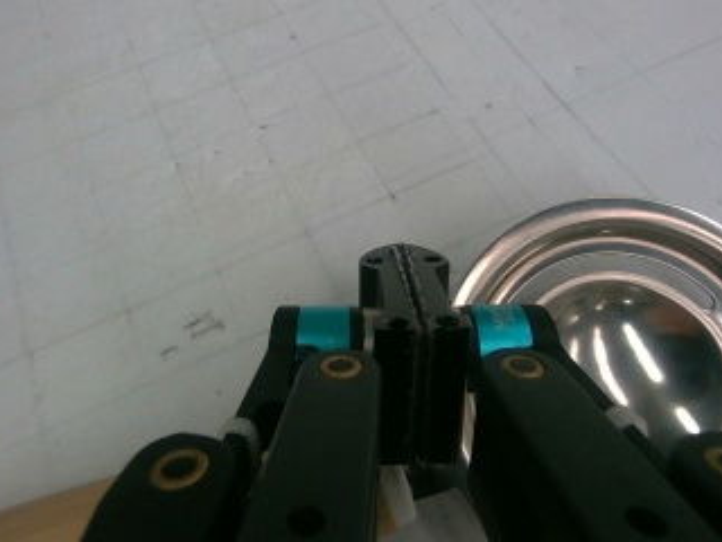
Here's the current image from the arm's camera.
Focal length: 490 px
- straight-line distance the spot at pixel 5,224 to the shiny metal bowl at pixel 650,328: 0.156m
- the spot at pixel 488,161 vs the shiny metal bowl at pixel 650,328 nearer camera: the shiny metal bowl at pixel 650,328
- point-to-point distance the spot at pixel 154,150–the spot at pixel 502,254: 0.098m
